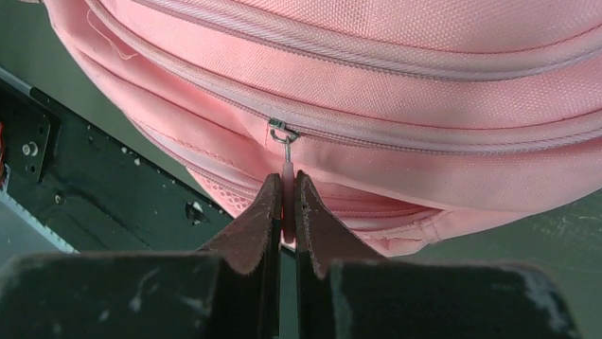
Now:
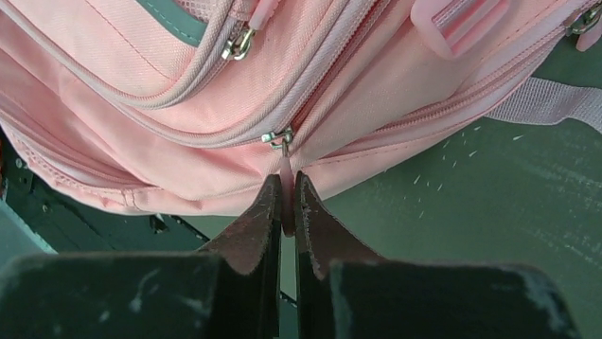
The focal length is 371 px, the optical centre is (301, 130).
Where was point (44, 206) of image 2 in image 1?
[57, 197]
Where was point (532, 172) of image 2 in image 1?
out of view
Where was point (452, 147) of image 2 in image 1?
hidden
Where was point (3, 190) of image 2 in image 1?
[3, 180]
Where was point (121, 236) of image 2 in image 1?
[151, 228]
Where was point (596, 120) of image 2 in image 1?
out of view
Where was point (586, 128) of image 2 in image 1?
out of view
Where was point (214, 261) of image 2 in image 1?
on the gripper
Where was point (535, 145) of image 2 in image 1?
out of view
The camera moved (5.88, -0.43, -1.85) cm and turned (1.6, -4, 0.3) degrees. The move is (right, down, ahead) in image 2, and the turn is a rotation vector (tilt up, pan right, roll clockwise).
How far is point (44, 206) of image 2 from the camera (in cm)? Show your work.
In image 1: (57, 197)
Lens distortion: small
Corrected for the turn = (57, 197) rotated by (-1.6, 4, -0.3) degrees = (92, 206)
Disparity in x = 92 - 44 = 48 px
Pixels from centre = 92 - 301 = -209 px
Depth = (focal length * move right - pixels from centre * move ahead) / disparity = (371 * 5.88 - (-209) * (-1.85)) / 48 = (2181.48 - 386.65) / 48 = 1794.83 / 48 = 37.4 cm
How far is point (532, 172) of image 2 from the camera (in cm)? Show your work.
In image 1: out of view, so can't triangulate
Depth by eye ~ 18.6 cm
